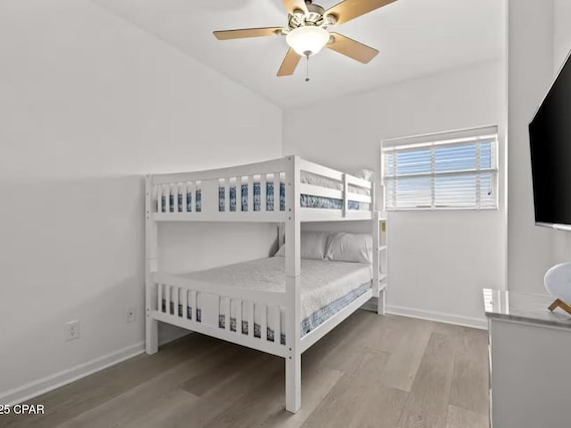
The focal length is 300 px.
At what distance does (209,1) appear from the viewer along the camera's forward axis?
1989 millimetres

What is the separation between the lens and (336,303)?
220 cm

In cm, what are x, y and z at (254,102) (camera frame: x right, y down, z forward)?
(-36, -130, 351)

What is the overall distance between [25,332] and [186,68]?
2249 mm

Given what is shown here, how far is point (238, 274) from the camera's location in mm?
2495

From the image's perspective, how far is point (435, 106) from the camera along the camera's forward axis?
2.94m

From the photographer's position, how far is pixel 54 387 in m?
1.82

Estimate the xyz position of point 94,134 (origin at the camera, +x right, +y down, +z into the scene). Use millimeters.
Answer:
(-1277, -532, 2051)

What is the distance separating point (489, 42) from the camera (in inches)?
94.1

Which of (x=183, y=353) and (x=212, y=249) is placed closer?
(x=183, y=353)

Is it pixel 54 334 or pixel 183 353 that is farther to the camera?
pixel 183 353

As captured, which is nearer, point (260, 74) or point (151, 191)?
point (151, 191)

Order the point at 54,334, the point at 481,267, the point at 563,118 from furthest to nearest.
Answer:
the point at 481,267, the point at 54,334, the point at 563,118

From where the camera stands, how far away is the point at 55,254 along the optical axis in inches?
73.6

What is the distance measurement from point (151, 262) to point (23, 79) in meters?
1.34

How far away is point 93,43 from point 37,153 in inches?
33.4

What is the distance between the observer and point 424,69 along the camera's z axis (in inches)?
112

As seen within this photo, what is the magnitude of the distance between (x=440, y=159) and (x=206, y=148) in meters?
2.33

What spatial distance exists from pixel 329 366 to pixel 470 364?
38.3 inches

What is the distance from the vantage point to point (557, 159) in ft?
3.74

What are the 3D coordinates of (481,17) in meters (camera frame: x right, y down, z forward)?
(1.40, -1.40, 2.09)

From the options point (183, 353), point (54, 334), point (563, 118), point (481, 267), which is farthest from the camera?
point (481, 267)

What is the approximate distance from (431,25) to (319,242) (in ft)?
7.20
